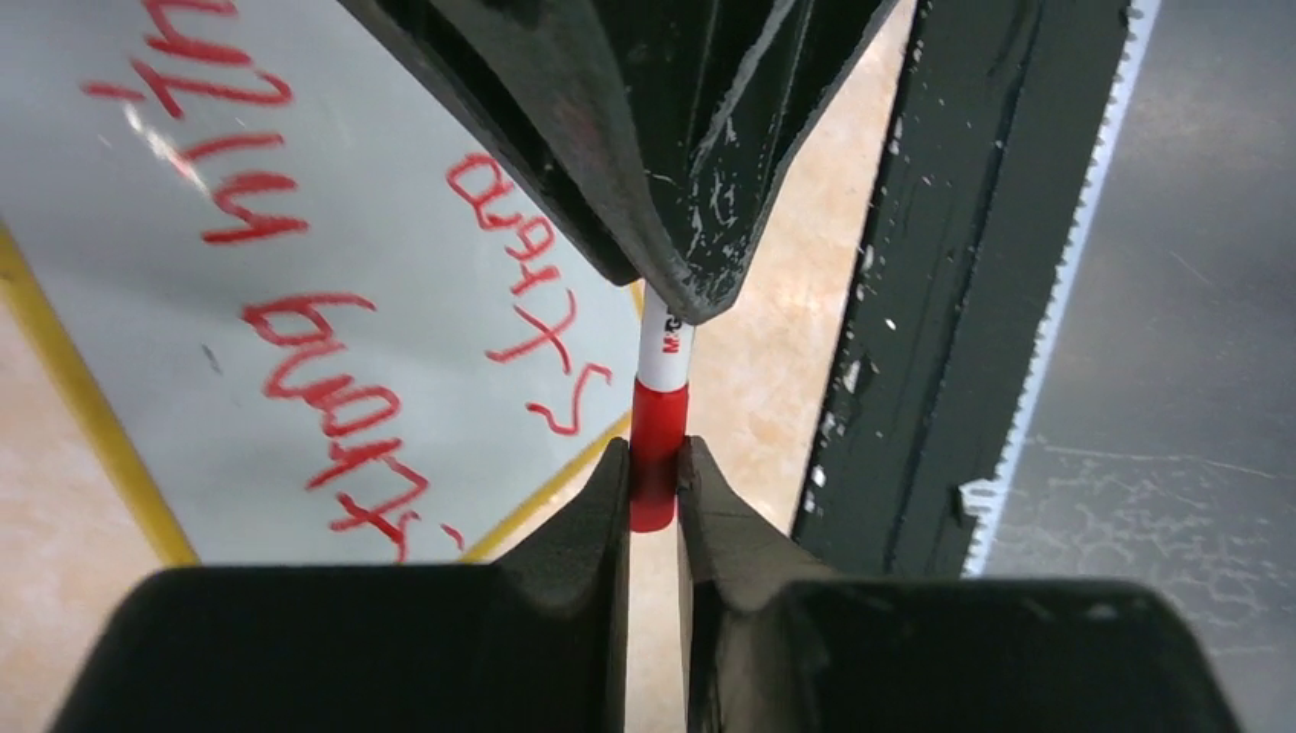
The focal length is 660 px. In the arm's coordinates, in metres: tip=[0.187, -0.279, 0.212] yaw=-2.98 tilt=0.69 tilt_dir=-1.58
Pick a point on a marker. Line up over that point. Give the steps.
Marker: at (659, 411)
Where the gripper would land: (659, 453)
Offset right in the image ~ -0.002 m
Offset up in the image ~ 0.014 m
Image right, in the arm's axes = (cos(yaw), sin(yaw)) = (cos(-2.98), sin(-2.98)) = (-0.987, -0.161)
Image up, in the arm's axes = (-sin(yaw), cos(yaw)) = (0.161, -0.987)
Move = offset right * image right + offset up * image up = -0.002 * (-0.987, -0.161) + 0.014 * (0.161, -0.987) = (0.004, -0.013) m
Goal = tip + move = (0.187, -0.279) + (0.004, -0.013) = (0.191, -0.292) m
Length of the move = sqrt(0.004**2 + (-0.013)**2) = 0.014 m
Lined up to begin with (within 0.02 m)? 0.014 < 0.02, so yes
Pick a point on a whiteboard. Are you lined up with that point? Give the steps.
Whiteboard: at (349, 332)
Where the gripper would land: (659, 453)
Offset right in the image ~ -0.083 m
Offset up in the image ~ 0.021 m
Image right, in the arm's axes = (cos(yaw), sin(yaw)) = (cos(-2.98), sin(-2.98)) = (-0.987, -0.161)
Image up, in the arm's axes = (-sin(yaw), cos(yaw)) = (0.161, -0.987)
Move = offset right * image right + offset up * image up = -0.083 * (-0.987, -0.161) + 0.021 * (0.161, -0.987) = (0.085, -0.007) m
Goal = tip + move = (0.187, -0.279) + (0.085, -0.007) = (0.272, -0.286) m
Length of the move = sqrt(0.085**2 + (-0.007)**2) = 0.085 m
Lined up (within 0.02 m)? 0.085 >= 0.02, so no
